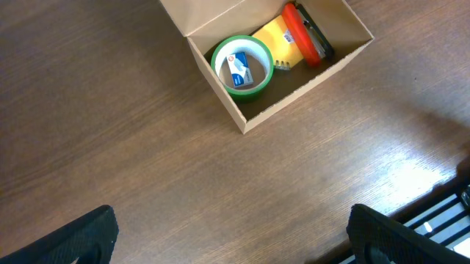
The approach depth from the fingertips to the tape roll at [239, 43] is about 12.0 inches.
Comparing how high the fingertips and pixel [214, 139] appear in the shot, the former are lower.
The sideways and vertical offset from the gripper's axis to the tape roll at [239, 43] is 0.2 inches right and 1.4 inches up.
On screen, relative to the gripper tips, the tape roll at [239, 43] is higher.
